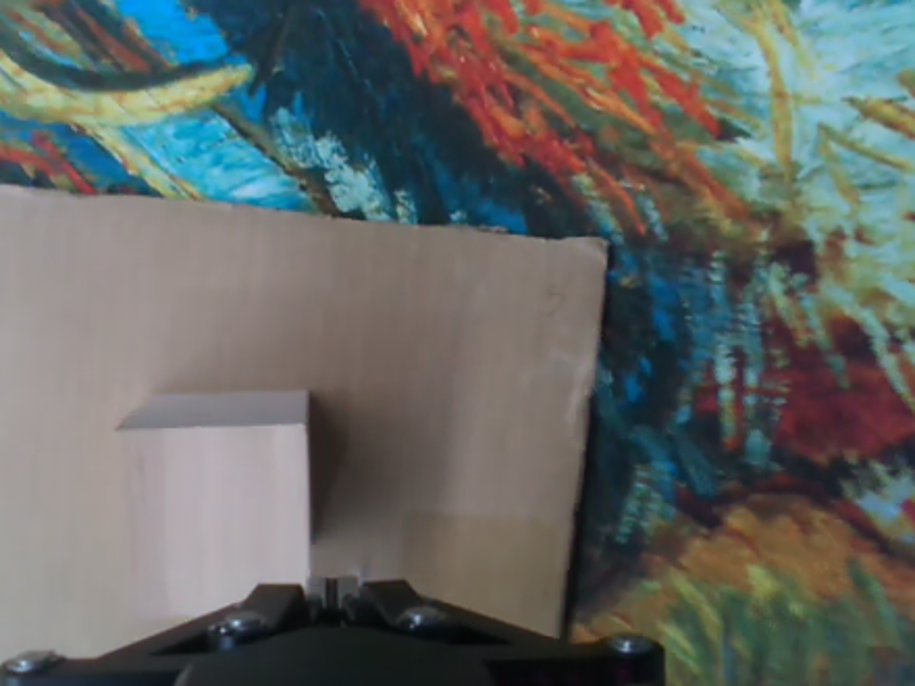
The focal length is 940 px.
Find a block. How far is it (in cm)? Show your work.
Pixel: (217, 499)
Edges: (123, 510), (308, 505)
Apparent span = sqrt((308 - 123)**2 + (510 - 505)**2) = 185 px
Actual span ~ 5.7 cm
Depth = focal length * actual span / apparent span = 940 * 5.7 / 185 = 29.0 cm
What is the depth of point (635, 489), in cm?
36.2
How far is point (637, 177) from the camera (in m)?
0.343
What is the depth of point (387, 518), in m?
0.355
